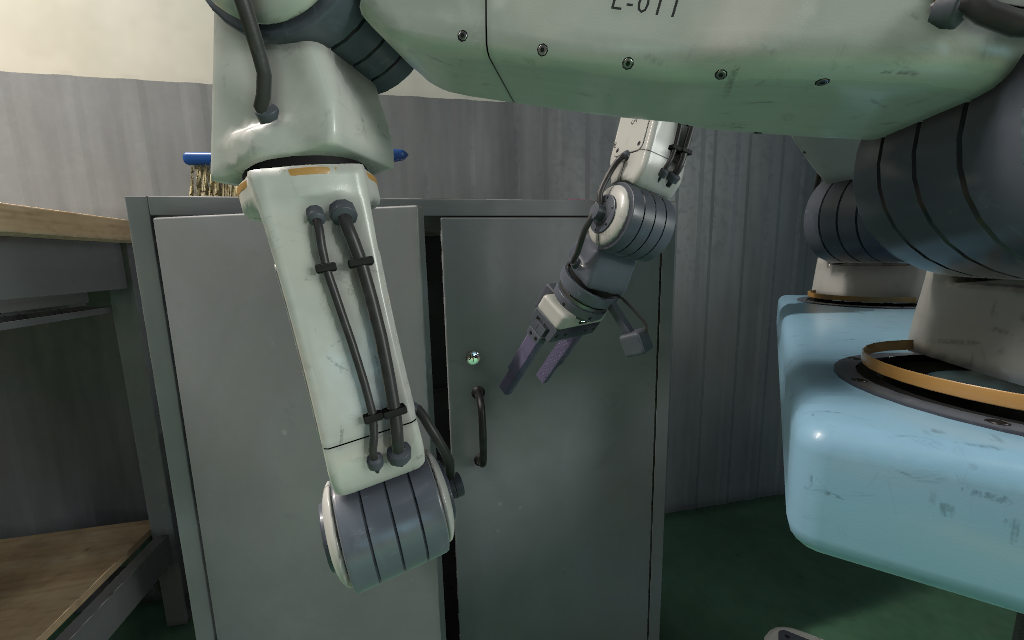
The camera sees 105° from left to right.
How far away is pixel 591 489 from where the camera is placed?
678 mm

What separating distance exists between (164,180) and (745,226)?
1.484 metres

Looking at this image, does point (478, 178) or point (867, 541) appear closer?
point (867, 541)

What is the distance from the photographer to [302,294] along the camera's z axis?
193mm

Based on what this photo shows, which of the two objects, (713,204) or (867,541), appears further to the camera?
(713,204)

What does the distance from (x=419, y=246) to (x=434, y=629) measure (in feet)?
1.581

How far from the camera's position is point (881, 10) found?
0.413 ft

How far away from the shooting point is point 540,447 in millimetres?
647

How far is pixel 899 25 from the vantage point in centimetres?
12.5

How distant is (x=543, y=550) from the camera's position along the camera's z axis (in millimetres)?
676

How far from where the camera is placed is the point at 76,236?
621 millimetres

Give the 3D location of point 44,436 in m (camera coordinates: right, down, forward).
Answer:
(-1.041, 0.259, 0.888)

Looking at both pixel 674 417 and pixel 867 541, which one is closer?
pixel 867 541

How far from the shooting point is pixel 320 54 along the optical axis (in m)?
0.181

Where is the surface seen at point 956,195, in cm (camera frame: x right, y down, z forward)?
(16.3, -4.6, 14.6)

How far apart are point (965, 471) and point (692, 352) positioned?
1.166 m

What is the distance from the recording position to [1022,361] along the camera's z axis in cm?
16.2

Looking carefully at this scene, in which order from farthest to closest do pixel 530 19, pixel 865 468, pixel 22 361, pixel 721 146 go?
pixel 721 146 > pixel 22 361 > pixel 530 19 > pixel 865 468

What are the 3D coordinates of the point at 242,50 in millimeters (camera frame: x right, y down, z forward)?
(-124, -124, 184)

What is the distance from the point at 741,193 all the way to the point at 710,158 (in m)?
0.144

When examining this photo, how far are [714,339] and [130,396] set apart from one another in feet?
4.816

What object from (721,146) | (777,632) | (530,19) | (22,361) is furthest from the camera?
(721,146)

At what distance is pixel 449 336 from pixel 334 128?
16.65 inches
